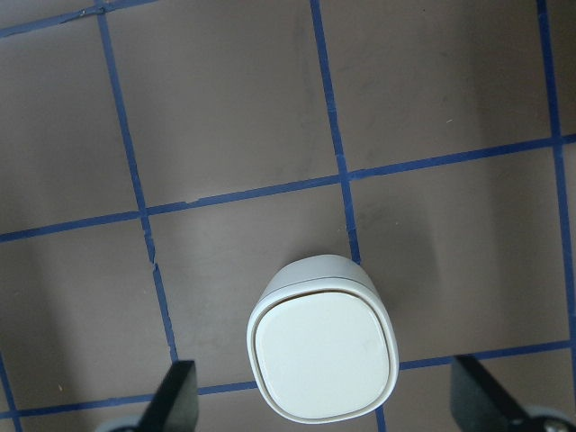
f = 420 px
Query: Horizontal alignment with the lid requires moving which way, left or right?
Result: right
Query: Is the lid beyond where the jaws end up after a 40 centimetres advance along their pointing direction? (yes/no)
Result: no
